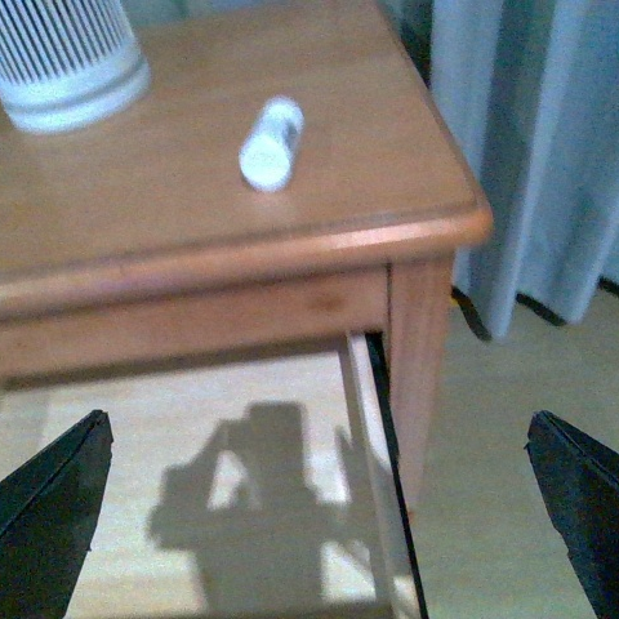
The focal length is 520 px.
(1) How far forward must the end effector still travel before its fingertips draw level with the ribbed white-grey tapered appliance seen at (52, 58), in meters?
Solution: Approx. 0.351 m.
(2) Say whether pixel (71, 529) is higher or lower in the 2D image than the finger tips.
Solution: Lower.
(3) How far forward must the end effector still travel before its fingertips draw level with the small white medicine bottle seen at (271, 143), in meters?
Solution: Approx. 0.226 m.
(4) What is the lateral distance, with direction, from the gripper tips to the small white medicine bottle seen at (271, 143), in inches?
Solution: Left: 0.4 in.
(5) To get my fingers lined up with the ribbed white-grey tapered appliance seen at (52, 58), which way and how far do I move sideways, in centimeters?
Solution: Left: 17.6 cm.
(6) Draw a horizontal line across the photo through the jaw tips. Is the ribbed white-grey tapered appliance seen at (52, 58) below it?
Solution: No.
